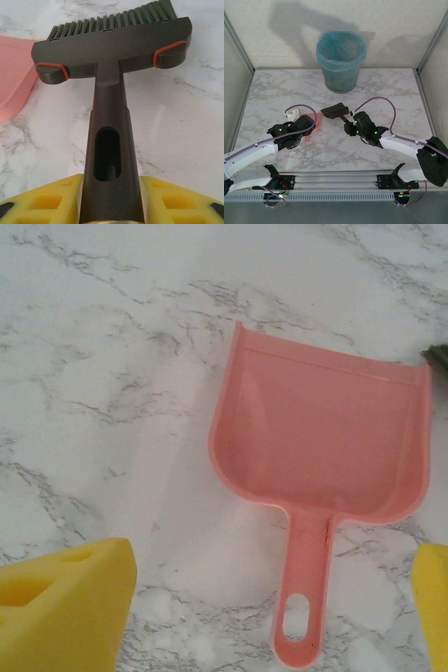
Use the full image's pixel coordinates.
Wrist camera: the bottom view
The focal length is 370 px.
Prompt: Relative to the gripper, is the pink dustpan located at (324, 434) on the left? (yes/no)
Response: no

Prompt: Would the pink dustpan located at (324, 434) remain out ahead of the end effector after it moves 30 centimetres forward? (yes/no)
Response: no

